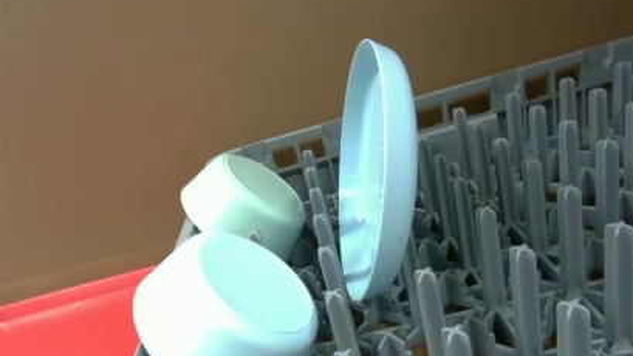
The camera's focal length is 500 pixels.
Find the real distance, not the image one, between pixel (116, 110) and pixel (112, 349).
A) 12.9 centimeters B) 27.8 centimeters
B)

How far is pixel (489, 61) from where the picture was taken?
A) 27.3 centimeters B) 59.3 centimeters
B)

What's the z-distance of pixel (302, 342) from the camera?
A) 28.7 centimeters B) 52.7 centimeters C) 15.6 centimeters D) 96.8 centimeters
A)

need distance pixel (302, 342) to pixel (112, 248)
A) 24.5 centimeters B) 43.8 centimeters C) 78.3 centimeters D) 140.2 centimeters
B)

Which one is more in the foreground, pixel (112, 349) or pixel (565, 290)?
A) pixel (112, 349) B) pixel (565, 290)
B)

